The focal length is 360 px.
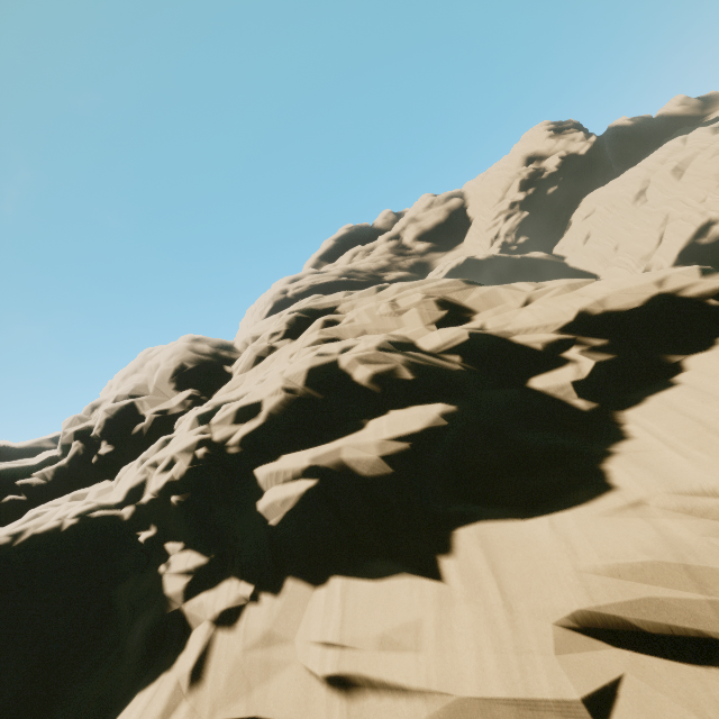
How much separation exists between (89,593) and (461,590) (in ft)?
38.3

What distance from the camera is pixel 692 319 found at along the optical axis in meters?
9.86

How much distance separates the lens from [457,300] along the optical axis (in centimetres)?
1496

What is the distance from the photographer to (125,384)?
22.0 metres

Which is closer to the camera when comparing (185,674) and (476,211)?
(185,674)

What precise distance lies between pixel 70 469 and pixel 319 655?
16.7 meters

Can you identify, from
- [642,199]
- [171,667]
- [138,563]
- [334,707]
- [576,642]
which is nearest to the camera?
[576,642]

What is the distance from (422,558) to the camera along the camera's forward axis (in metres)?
7.36

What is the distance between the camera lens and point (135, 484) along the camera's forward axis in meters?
12.4

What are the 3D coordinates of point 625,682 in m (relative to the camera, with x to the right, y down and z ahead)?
(3.35, 4.08, 4.54)

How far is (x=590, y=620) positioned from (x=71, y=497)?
55.8 feet

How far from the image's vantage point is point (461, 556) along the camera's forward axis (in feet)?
22.5

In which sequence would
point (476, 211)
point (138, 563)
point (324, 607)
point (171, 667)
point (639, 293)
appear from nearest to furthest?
point (324, 607) → point (171, 667) → point (639, 293) → point (138, 563) → point (476, 211)

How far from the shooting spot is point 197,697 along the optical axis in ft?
24.6

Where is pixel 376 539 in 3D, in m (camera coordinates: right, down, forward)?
(0.41, 4.25, 8.47)

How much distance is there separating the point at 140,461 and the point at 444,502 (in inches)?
437

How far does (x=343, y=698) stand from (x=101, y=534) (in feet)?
31.5

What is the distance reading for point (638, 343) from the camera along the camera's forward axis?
10102mm

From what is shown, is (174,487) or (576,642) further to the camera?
(174,487)

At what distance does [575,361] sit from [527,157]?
78203mm

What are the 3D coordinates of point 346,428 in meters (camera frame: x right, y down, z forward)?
(-0.35, 1.90, 9.88)

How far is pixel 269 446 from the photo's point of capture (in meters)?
10.9

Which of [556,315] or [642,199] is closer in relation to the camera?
[556,315]
